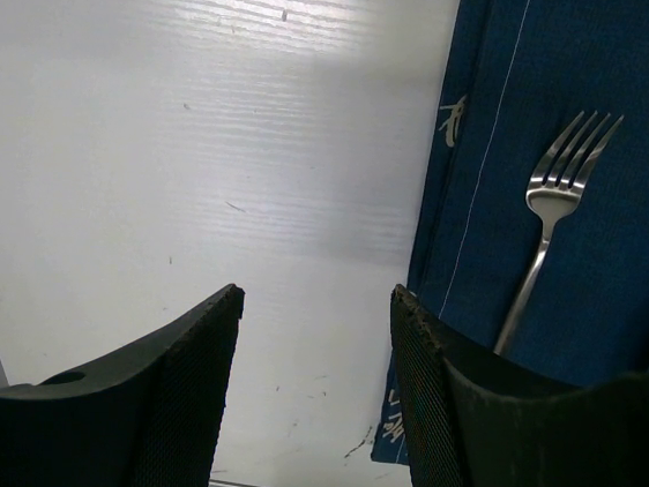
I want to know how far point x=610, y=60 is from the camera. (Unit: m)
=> 0.19 m
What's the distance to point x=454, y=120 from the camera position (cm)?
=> 21 cm
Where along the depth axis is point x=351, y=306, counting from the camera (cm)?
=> 27 cm
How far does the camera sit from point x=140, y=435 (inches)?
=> 3 in
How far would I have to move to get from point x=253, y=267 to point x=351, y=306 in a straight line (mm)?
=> 62 mm
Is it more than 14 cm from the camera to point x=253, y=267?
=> yes
